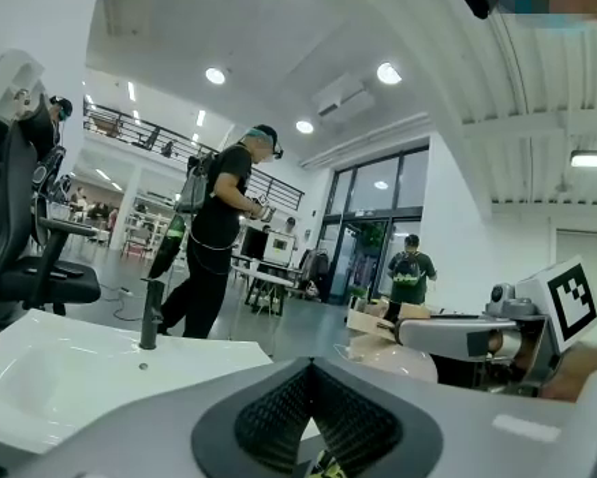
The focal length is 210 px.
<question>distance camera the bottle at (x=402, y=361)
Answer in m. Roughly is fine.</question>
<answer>About 0.15m from the camera.</answer>
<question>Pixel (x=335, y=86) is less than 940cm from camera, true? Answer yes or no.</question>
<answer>yes</answer>
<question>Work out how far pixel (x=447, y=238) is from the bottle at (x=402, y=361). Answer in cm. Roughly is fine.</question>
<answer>I get 398cm.</answer>
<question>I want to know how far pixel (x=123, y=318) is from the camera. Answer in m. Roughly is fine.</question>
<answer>Estimated at 1.34m.</answer>
